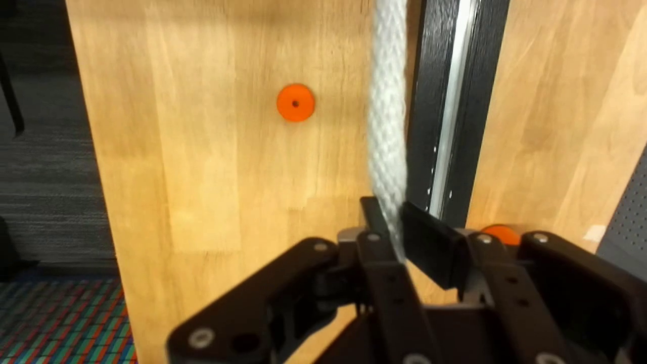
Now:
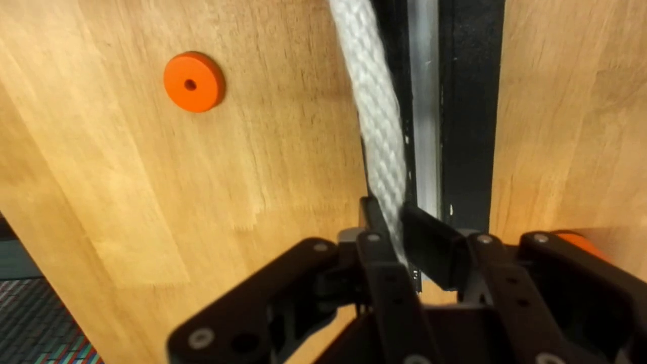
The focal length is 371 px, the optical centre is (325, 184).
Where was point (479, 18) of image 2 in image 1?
[481, 93]
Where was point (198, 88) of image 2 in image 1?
[299, 106]
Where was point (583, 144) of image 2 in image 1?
[514, 170]
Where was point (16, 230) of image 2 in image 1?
[106, 195]
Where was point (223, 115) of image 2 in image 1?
[306, 126]
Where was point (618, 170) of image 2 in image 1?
[531, 188]
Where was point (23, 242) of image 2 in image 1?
[107, 206]
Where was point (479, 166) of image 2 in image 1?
[469, 170]
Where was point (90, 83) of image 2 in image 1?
[221, 93]
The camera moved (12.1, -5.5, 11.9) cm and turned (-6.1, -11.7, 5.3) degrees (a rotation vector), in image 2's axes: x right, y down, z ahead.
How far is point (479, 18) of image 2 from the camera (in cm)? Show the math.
Match in image 1: (481, 93)
Lens distortion: small
Corrected for the turn = (481, 93) rotated by (6.1, 11.7, -5.3) degrees = (575, 16)
Disparity in x = 575 - 479 = 96 px
Pixels from centre = 575 - 325 = 250 px
Depth = (focal length * move right - pixels from centre * move ahead) / disparity = (371 * 12.1 - 250 * 11.9) / 96 = (4489.1 - 2975) / 96 = 1514.1 / 96 = 15.8 cm
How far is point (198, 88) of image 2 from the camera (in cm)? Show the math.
Match in image 1: (299, 106)
Lens distortion: small
Corrected for the turn = (299, 106) rotated by (6.1, 11.7, -5.3) degrees = (366, 62)
Disparity in x = 366 - 198 = 168 px
Pixels from centre = 366 - 325 = 41 px
Depth = (focal length * move right - pixels from centre * move ahead) / disparity = (371 * 12.1 - 41 * 11.9) / 168 = (4489.1 - 487.9) / 168 = 4001.2 / 168 = 23.8 cm
